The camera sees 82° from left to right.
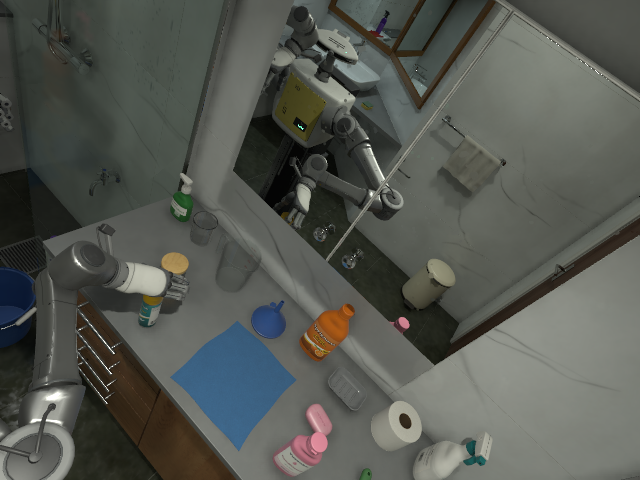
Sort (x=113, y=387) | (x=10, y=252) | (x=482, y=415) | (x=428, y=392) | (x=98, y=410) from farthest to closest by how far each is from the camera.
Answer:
1. (x=10, y=252)
2. (x=98, y=410)
3. (x=113, y=387)
4. (x=428, y=392)
5. (x=482, y=415)

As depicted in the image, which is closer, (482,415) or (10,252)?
(482,415)

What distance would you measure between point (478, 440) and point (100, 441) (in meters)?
1.471

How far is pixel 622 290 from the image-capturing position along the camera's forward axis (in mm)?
703

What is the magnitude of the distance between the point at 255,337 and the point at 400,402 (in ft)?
1.543

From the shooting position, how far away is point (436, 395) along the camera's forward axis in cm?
107.2

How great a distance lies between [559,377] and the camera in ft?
2.758

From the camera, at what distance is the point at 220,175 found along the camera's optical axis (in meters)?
1.237

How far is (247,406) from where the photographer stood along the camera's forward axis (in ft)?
3.195

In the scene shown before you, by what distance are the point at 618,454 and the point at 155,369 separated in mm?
1115

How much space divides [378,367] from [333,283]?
30.9cm

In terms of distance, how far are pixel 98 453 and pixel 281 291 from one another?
41.42 inches

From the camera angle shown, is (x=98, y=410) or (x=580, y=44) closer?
(x=580, y=44)

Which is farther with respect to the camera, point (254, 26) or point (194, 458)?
point (194, 458)

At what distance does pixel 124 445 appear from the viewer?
153.8 centimetres

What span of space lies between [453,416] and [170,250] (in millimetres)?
1001

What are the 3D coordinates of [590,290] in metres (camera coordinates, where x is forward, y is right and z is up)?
(0.734, 0.543, -0.101)

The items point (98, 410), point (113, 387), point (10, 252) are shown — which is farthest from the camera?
point (10, 252)

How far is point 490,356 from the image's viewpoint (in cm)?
92.1

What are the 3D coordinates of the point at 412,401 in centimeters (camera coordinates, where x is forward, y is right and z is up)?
(113.8, 28.8, -50.2)

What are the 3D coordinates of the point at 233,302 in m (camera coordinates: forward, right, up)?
(1.158, -0.274, -0.198)

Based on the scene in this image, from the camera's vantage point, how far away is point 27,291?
160.1cm

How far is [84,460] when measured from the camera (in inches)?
57.21
